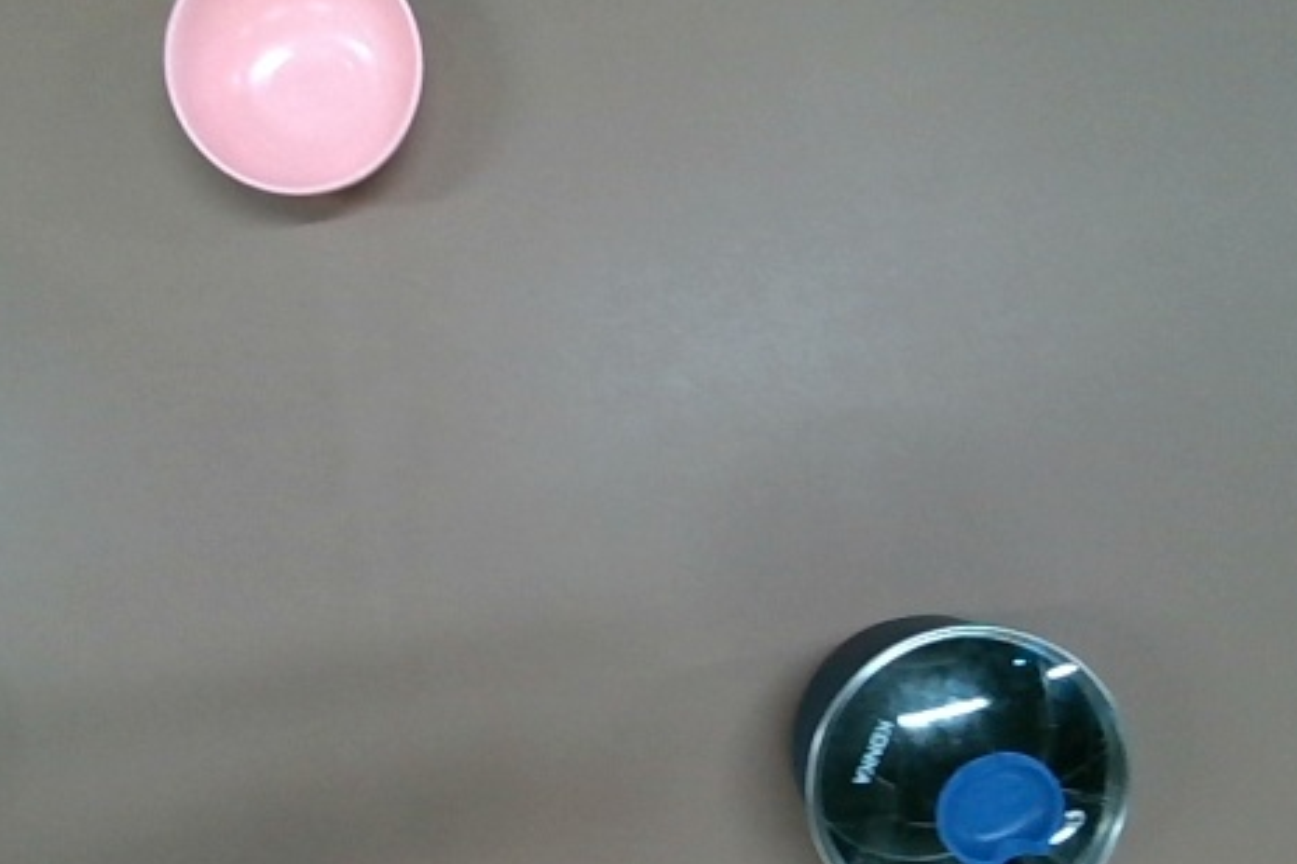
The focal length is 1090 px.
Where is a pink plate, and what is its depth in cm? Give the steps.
Position in the image: (294, 46)
Edges: (166, 61), (420, 61)
Apparent size = 420 - 166 = 254 px
Real size ≈ 13.7 cm
Distance from the camera = focal length * real size / apparent size = 1090 * 13.7 / 254 = 58.8 cm
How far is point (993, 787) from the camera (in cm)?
52.9
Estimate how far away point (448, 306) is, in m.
0.63
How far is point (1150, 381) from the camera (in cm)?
63.1
